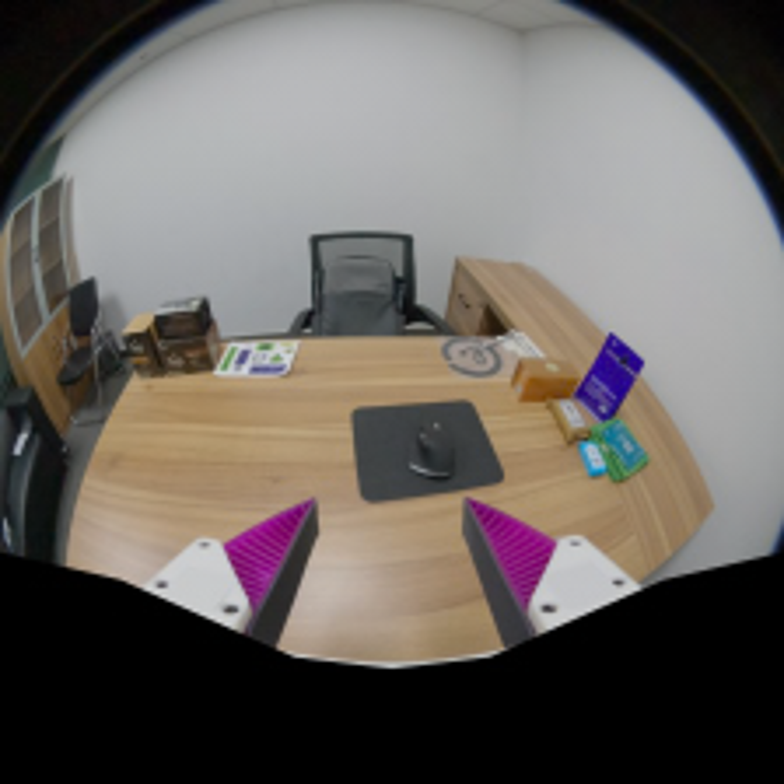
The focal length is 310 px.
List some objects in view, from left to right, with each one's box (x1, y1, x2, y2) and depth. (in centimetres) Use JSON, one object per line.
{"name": "dark brown box", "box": [122, 312, 164, 378], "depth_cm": 52.7}
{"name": "dark brown box", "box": [154, 298, 214, 340], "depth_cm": 55.4}
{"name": "dark brown box", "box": [158, 322, 220, 374], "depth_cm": 60.1}
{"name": "colorful printed paper", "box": [214, 340, 298, 378], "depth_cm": 70.8}
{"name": "black office chair", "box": [290, 231, 452, 336], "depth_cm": 108.4}
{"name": "black mouse pad", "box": [354, 402, 504, 500], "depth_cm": 56.2}
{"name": "black computer mouse", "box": [410, 420, 455, 480], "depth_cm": 50.4}
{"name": "wooden cabinet", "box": [444, 259, 511, 336], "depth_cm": 130.1}
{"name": "blue packet", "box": [574, 332, 644, 420], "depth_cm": 58.4}
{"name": "blue packet", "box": [578, 441, 606, 476], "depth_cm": 53.3}
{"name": "green packet", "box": [592, 416, 648, 483], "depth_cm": 53.0}

